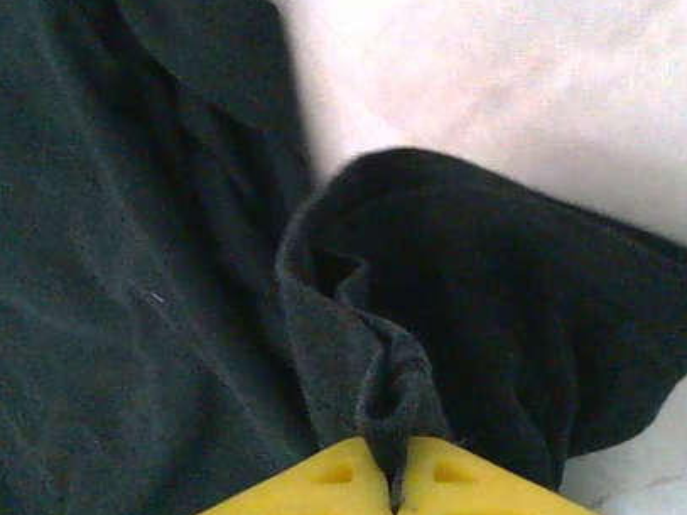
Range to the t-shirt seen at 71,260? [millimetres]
Looks like 352 mm.
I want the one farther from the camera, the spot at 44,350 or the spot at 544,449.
My answer is the spot at 44,350.
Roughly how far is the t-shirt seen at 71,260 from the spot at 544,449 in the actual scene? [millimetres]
Estimated: 264 mm.
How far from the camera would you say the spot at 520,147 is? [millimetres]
Roughly 192 mm.
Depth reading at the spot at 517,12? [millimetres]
Roughly 185 mm.
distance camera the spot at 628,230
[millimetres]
It's roughly 178 mm from the lens.
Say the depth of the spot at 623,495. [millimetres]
The spot at 623,495 sits about 196 mm away.
